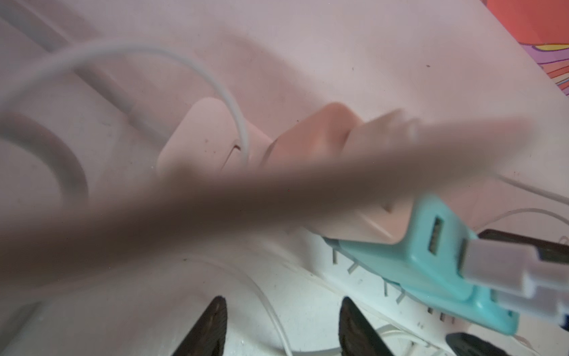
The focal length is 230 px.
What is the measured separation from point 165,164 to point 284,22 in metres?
0.11

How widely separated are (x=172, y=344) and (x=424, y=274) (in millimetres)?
105

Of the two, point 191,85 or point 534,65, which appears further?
point 534,65

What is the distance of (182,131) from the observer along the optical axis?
0.276 feet

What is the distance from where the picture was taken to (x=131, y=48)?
0.10 meters

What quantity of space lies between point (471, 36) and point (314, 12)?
0.22 metres

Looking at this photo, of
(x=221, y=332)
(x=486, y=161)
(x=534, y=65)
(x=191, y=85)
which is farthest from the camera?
(x=534, y=65)

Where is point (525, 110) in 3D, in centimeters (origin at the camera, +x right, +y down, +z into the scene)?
(32.2, -8.5, 30.9)

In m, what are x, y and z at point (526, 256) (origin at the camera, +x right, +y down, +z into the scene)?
(0.070, 0.021, 0.066)

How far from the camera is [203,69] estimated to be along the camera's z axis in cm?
11.4

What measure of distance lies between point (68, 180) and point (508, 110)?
0.42m

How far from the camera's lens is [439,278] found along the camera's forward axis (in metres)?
0.07

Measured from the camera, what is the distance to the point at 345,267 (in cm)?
11.2

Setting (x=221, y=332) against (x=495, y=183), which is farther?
(x=495, y=183)

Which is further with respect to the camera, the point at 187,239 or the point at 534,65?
the point at 534,65

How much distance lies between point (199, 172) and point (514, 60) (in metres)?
0.43

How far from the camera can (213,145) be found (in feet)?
0.29

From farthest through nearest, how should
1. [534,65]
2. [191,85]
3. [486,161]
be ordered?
1. [534,65]
2. [486,161]
3. [191,85]

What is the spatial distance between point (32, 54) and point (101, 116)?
2.9cm

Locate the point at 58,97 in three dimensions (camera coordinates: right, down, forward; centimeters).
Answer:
(-8.9, -2.9, 8.7)

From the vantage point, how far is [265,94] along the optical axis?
0.424 ft

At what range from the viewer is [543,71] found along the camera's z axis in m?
0.36

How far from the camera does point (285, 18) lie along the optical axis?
5.53 inches
